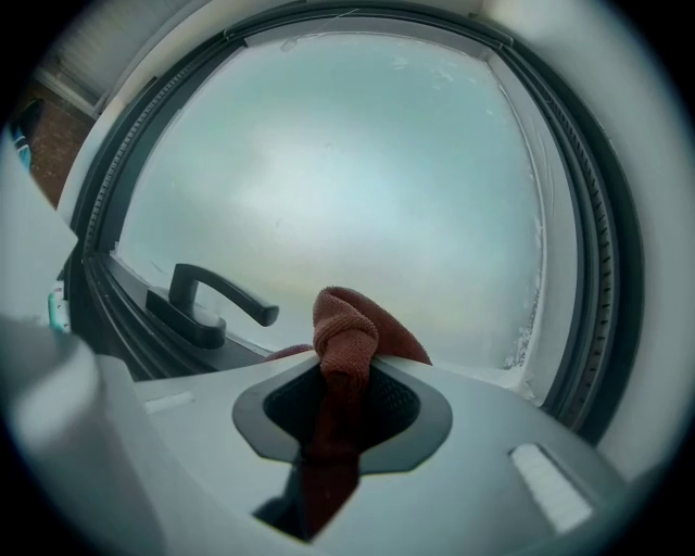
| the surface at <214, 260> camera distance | 149 mm |
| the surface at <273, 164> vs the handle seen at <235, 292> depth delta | 59 mm |
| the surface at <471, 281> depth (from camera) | 134 mm |
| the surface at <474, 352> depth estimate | 129 mm |
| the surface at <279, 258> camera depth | 144 mm |
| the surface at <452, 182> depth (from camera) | 141 mm |
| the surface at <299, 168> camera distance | 151 mm |
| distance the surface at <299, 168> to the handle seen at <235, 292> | 136 mm |
